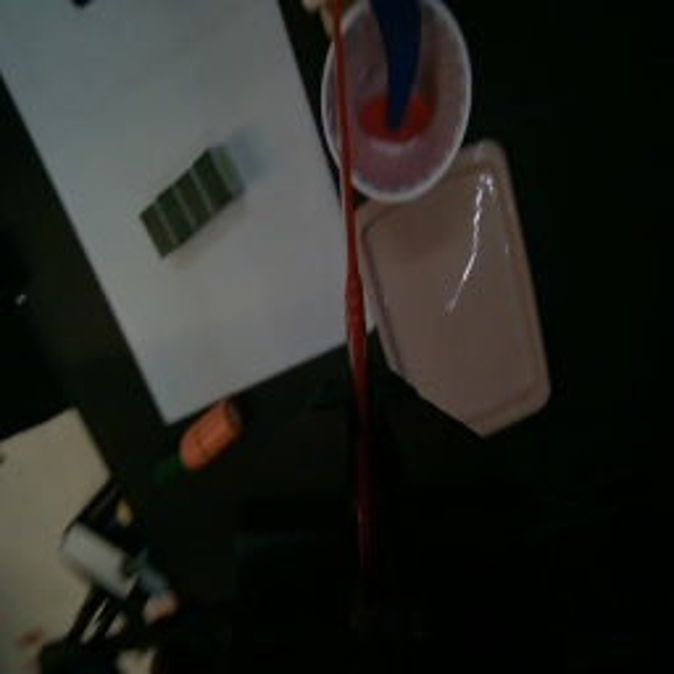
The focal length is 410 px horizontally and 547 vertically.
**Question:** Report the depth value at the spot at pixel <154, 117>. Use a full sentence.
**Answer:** The range from the camera to the spot at pixel <154, 117> is 15.4 inches.

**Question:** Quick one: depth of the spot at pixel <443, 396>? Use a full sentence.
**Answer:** The distance between the lens and the spot at pixel <443, 396> is 17.3 inches.

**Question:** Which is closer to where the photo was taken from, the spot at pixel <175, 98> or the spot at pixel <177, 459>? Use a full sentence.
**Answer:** Out of the spot at pixel <175, 98> and the spot at pixel <177, 459>, closest to the camera is the spot at pixel <175, 98>.

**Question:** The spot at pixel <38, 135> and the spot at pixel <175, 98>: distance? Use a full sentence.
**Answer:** Going straight from the spot at pixel <38, 135> to the spot at pixel <175, 98> covers 5.6 inches.

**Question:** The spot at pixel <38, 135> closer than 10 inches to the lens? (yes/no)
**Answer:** no

